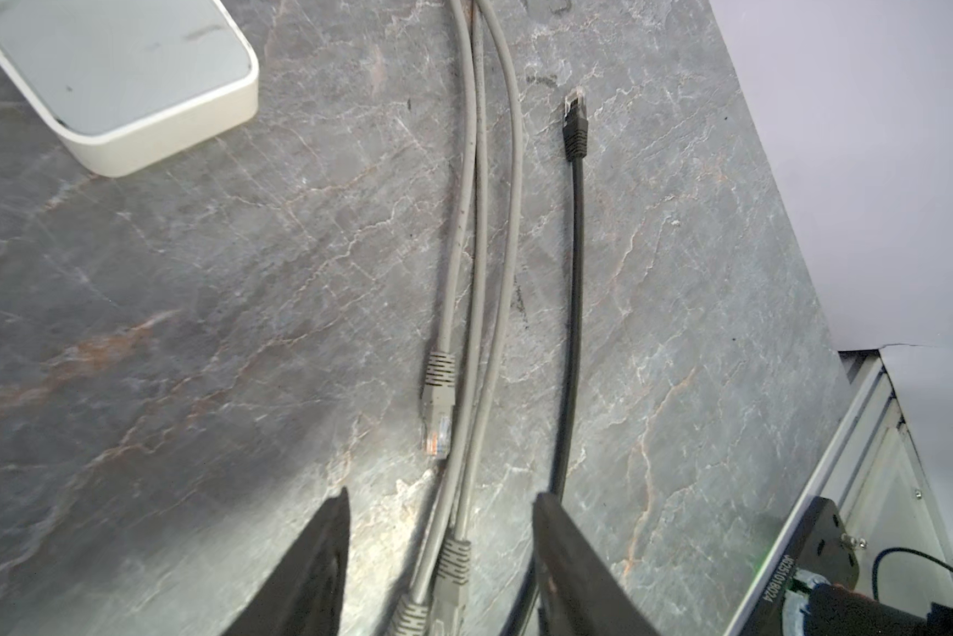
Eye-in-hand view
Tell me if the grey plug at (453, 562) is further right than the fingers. yep
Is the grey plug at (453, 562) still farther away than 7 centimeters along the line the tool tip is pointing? nope
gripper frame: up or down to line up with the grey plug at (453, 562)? down
